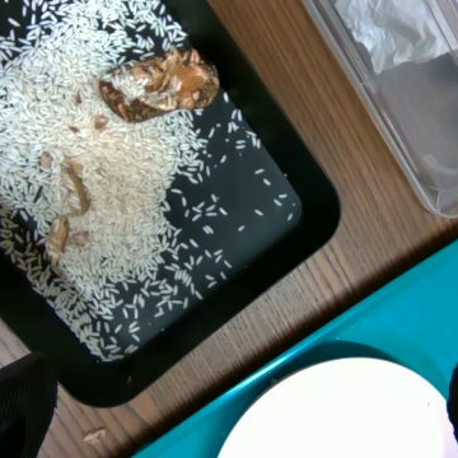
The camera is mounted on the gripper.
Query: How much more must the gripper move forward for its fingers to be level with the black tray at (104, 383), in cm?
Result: approximately 10.6 cm
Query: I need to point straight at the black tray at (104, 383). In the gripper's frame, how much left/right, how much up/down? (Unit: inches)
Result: 3.4 in to the left, then 4.5 in down
